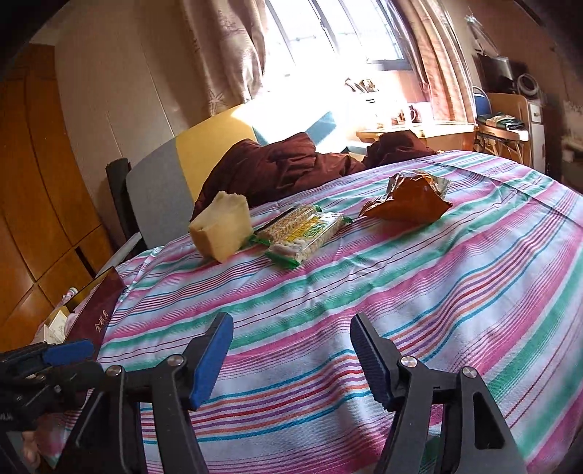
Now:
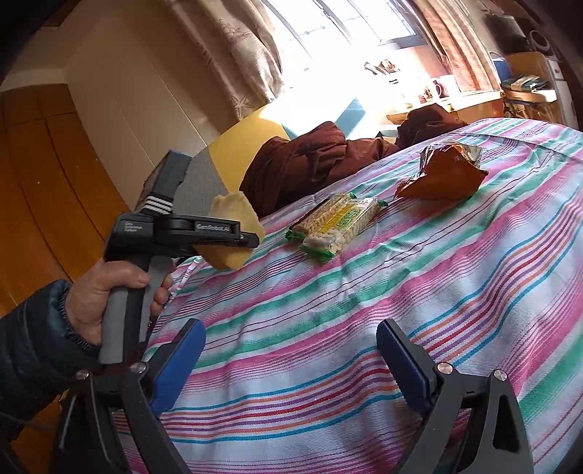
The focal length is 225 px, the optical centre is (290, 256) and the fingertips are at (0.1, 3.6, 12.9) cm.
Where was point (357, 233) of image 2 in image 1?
[322, 245]
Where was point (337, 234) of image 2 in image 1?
[304, 245]
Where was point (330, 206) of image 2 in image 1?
[296, 216]
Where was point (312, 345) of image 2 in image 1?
[283, 348]
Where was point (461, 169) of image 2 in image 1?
[427, 198]
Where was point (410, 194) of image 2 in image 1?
[375, 214]
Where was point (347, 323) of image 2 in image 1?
[316, 329]
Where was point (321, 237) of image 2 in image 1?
[287, 246]
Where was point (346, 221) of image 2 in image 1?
[312, 233]
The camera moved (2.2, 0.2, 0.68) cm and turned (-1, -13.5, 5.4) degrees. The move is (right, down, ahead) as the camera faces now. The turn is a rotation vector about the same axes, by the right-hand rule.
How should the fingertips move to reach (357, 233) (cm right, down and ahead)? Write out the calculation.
Same point in image 1: (322, 245)
Lens distortion: too large to triangulate
Depth by eye ~ 23.8 cm
Right of the camera ~ 7.4 cm
Down from the camera ~ -2.5 cm
From the fingertips = (right, down, depth) - fingertips = (7.4, -2.5, 23.8) - (0.1, 3.6, 12.9) = (7.3, -6.1, 10.9) cm
Between the fingers? no
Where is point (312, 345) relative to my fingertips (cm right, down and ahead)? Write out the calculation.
Same point in image 1: (283, 348)
Lens distortion: small
Without the rotation = (283, 348) rotated by (1, 13.5, -5.4) degrees = (345, 343)
Shift in x = 345 - 312 = 33 px
Pixels from centre = 345 - 290 = 55 px
Depth = (focal length * move right - pixels from centre * move ahead) / shift = (225 * 2.2 - 55 * 0.68) / 33 = (495 - 37.4) / 33 = 457.6 / 33 = 13.9 cm
Right of the camera ~ 1.4 cm
Down from the camera ~ 5.8 cm
From the fingertips = (right, down, depth) - fingertips = (1.4, 5.8, 13.9) - (0.1, 3.6, 12.9) = (1.3, 2.2, 1.0) cm
Between the fingers? no
